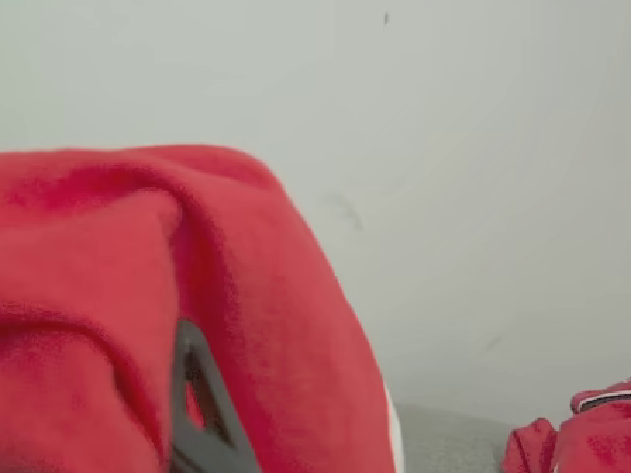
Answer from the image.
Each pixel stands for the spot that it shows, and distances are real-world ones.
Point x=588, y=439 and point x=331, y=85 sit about 13.2 inches from each other.
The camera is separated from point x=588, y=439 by 15.7 inches.
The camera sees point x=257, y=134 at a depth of 24.0 inches.
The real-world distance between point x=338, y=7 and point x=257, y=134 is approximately 4.7 inches.
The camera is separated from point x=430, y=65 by 23.4 inches.
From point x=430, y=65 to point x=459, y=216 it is 5.1 inches.
